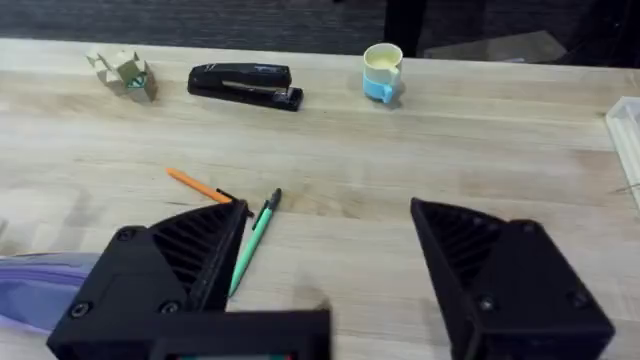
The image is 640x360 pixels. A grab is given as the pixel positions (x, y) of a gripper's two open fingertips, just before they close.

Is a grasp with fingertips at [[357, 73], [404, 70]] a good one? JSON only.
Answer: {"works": true}

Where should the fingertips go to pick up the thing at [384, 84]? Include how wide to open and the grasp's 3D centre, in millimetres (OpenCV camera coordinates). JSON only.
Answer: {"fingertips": [[356, 73], [406, 75]], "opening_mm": 73, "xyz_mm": [84, -148, 541]}

